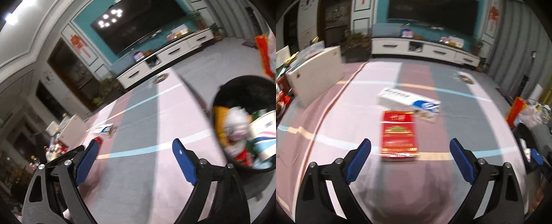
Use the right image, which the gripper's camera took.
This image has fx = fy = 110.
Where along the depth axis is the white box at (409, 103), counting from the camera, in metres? 0.217 m
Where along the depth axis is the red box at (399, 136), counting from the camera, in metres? 0.161 m
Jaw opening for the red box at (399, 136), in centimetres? 5.5 cm
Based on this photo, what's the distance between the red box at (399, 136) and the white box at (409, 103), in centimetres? 7.9 cm
